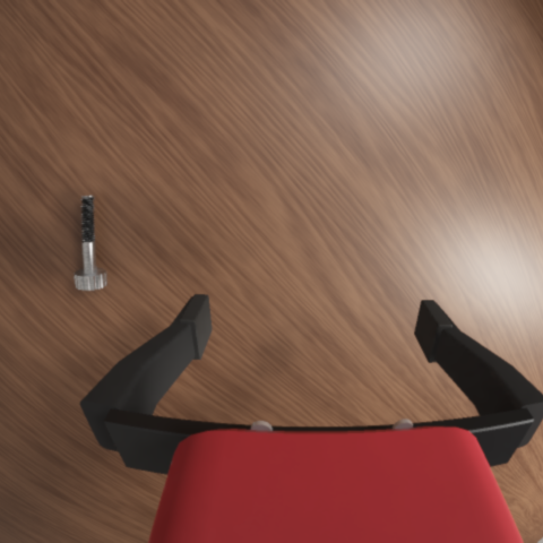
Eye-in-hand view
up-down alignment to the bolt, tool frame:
1.6 centimetres up
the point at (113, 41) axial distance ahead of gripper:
4.7 centimetres
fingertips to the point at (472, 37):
22.8 centimetres
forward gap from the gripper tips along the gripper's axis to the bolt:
1.6 centimetres
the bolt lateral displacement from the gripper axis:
12.0 centimetres to the left
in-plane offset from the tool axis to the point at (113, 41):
11.0 centimetres to the left and 14.1 centimetres up
